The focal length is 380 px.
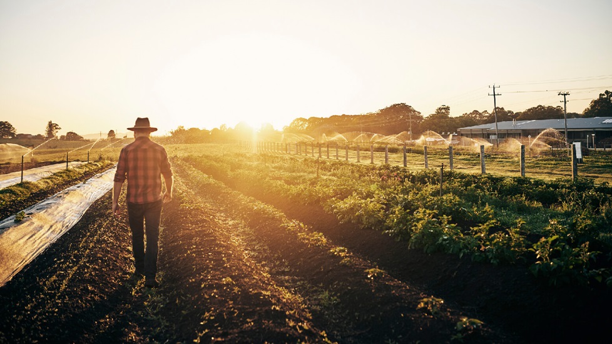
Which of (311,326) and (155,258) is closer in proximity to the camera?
(311,326)

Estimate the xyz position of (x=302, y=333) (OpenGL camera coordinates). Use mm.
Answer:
(-39, -1842, -4324)

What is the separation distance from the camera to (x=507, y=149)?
1345 inches

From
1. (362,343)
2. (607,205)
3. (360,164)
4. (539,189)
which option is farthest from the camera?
(360,164)

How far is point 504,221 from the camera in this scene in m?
8.95

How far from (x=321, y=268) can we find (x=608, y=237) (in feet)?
17.6

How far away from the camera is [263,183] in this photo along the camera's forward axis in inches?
599

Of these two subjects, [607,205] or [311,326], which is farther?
[607,205]

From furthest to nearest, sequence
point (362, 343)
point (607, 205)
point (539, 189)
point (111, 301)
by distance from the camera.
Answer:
point (539, 189) > point (607, 205) > point (111, 301) > point (362, 343)

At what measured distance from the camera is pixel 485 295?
504cm

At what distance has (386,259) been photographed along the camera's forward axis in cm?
679

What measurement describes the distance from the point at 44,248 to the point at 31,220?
2.87 metres

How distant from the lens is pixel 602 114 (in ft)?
222

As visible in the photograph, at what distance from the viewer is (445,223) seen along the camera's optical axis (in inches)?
257

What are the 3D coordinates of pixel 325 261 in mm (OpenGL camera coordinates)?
(346, -1577, -6668)

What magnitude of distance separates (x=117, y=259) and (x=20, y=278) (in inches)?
59.7

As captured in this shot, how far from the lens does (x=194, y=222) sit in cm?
959

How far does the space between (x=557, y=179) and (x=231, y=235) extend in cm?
1098

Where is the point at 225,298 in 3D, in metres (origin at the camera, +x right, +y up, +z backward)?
(-1.08, -1.70, -5.09)

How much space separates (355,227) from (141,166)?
474 centimetres

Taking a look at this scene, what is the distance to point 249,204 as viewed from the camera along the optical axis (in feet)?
39.4

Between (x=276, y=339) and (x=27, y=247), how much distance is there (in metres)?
7.19

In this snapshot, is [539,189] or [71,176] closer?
[539,189]
